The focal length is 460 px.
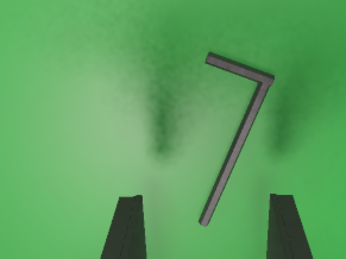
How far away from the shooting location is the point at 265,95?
0.431ft

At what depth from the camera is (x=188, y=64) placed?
13.1cm

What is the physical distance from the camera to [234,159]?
0.453 ft

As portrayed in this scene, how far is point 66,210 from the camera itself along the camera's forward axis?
0.15 m

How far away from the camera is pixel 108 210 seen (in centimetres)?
15.1

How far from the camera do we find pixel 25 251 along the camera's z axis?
158 mm

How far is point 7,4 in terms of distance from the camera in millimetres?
127
